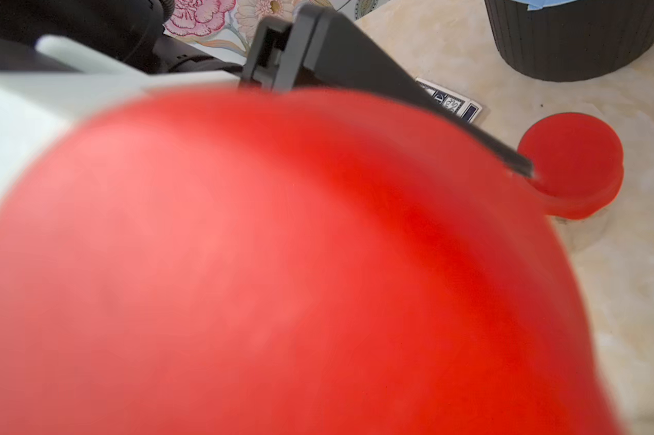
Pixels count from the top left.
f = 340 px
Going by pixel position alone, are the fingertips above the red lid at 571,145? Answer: No.
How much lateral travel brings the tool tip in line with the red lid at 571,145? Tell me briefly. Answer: For the red lid at 571,145: 0.149 m right.
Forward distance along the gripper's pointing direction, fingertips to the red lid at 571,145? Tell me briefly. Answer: Still 0.169 m.
